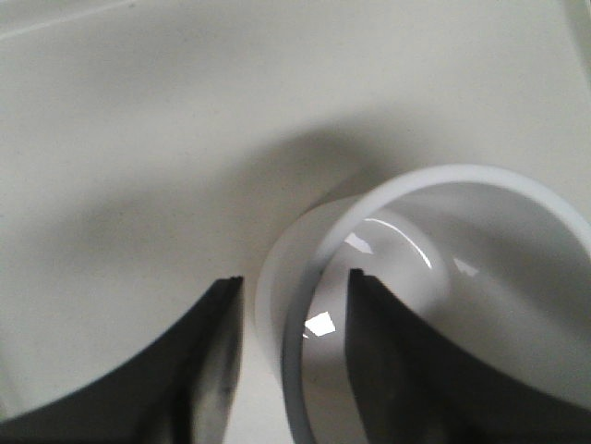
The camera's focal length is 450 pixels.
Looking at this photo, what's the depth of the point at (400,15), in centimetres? 19.8cm
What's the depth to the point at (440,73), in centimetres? 20.2cm
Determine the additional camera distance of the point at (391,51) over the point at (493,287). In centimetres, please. 3.0cm
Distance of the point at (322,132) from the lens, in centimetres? 18.9cm
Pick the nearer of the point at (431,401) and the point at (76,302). The point at (431,401)
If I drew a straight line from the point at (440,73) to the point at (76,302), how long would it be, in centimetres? 17.4cm
